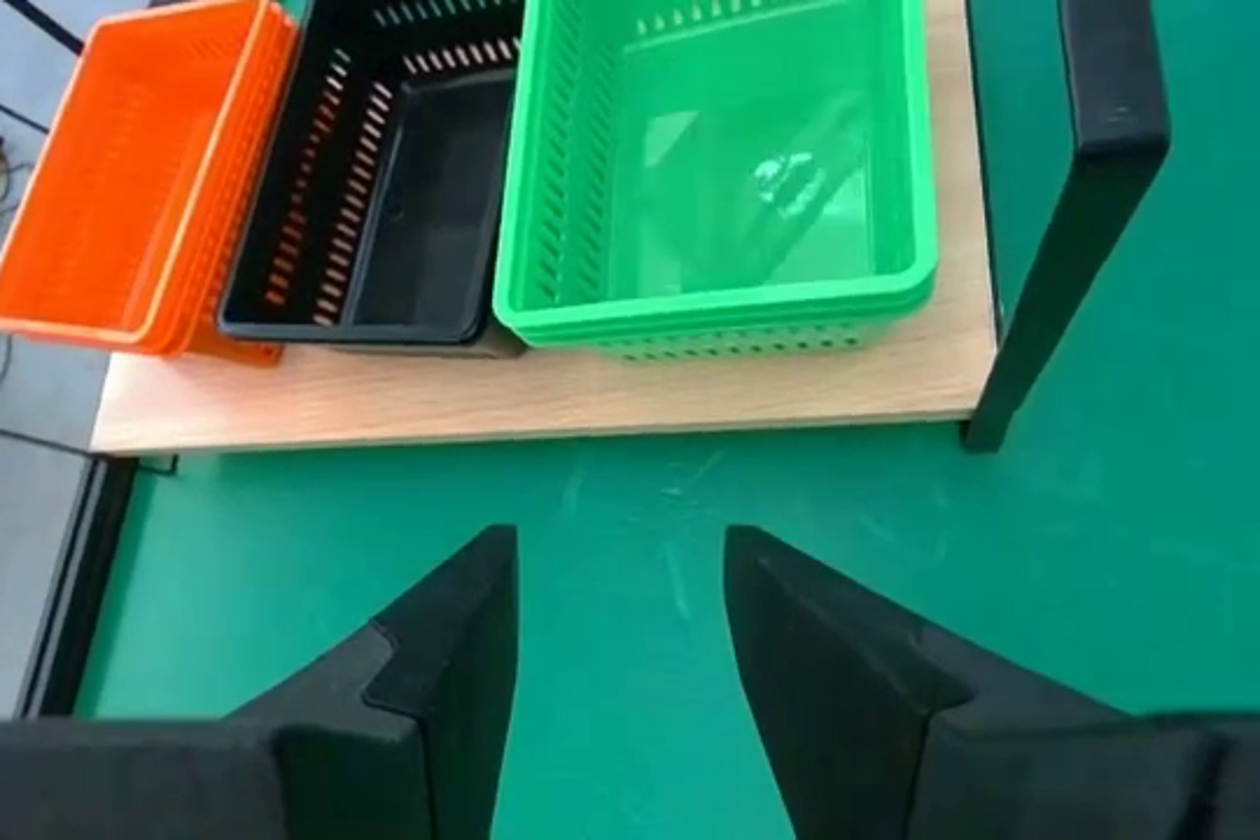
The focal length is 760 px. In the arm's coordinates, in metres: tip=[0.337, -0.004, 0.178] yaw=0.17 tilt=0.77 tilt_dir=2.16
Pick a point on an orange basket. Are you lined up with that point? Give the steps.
Orange basket: pixel (115, 264)
Going straight down, the gripper lands at: (779, 639)
Offset right in the picture ≈ -0.287 m
Offset up in the picture ≈ 0.180 m
Picture right, in the arm's axes = (cos(yaw), sin(yaw)) = (cos(0.17), sin(0.17)) = (0.986, 0.169)
Picture up, in the arm's axes = (-sin(yaw), cos(yaw)) = (-0.169, 0.986)
Move = offset right × picture right + offset up × picture up = -0.287 × (0.986, 0.169) + 0.180 × (-0.169, 0.986) = (-0.313, 0.129) m
Target = tip + move = (0.337, -0.004) + (-0.313, 0.129) = (0.024, 0.125) m
Distance to move = √((-0.313)² + 0.129²) = 0.339 m
Lined up (within 0.02 m)? 0.339 ≥ 0.02, so no
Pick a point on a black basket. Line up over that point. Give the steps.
Black basket: pixel (362, 269)
Going straight down, the gripper lands at: (779, 639)
Offset right in the picture ≈ -0.157 m
Offset up in the picture ≈ 0.160 m
Picture right, in the arm's axes = (cos(yaw), sin(yaw)) = (cos(0.17), sin(0.17)) = (0.986, 0.169)
Picture up, in the arm's axes = (-sin(yaw), cos(yaw)) = (-0.169, 0.986)
Move = offset right × picture right + offset up × picture up = -0.157 × (0.986, 0.169) + 0.160 × (-0.169, 0.986) = (-0.182, 0.131) m
Target = tip + move = (0.337, -0.004) + (-0.182, 0.131) = (0.155, 0.127) m
Distance to move = √((-0.182)² + 0.131²) = 0.224 m
Lined up to begin with (within 0.02 m)? 0.224 ≥ 0.02, so no
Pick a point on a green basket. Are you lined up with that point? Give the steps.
Green basket: pixel (722, 211)
Going straight down, the gripper lands at: (779, 639)
Offset right in the picture ≈ 0.001 m
Offset up in the picture ≈ 0.143 m
Picture right, in the arm's axes = (cos(yaw), sin(yaw)) = (cos(0.17), sin(0.17)) = (0.986, 0.169)
Picture up, in the arm's axes = (-sin(yaw), cos(yaw)) = (-0.169, 0.986)
Move = offset right × picture right + offset up × picture up = 0.001 × (0.986, 0.169) + 0.143 × (-0.169, 0.986) = (-0.023, 0.141) m
Target = tip + move = (0.337, -0.004) + (-0.023, 0.141) = (0.314, 0.137) m
Distance to move = √((-0.023)² + 0.141²) = 0.143 m
Lined up (within 0.02 m)? 0.143 ≥ 0.02, so no
